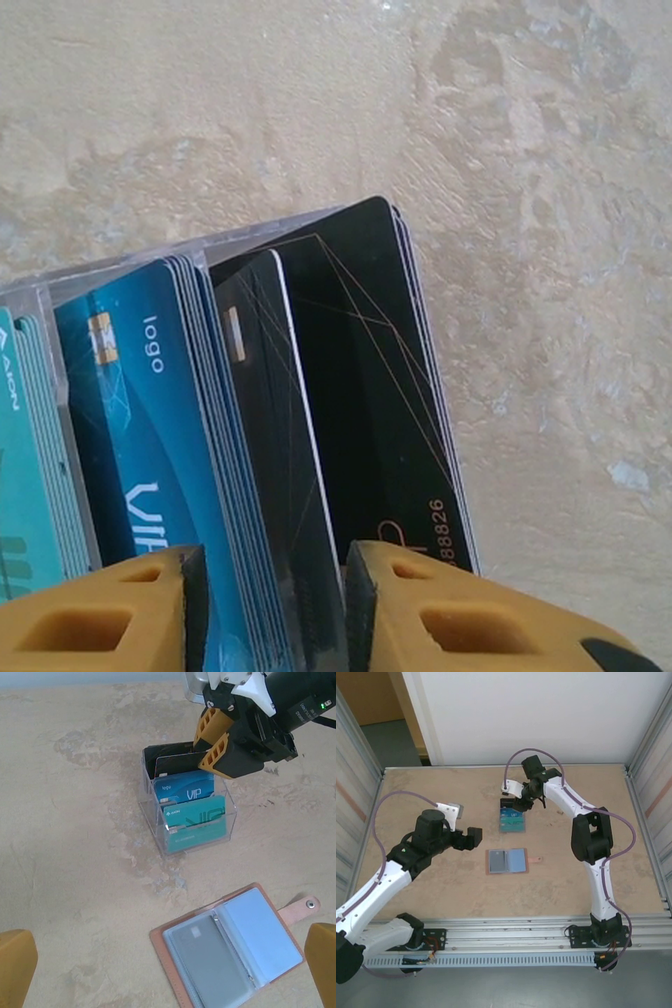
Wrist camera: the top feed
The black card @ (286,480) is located 0.026 m from the end effector's fingertips.
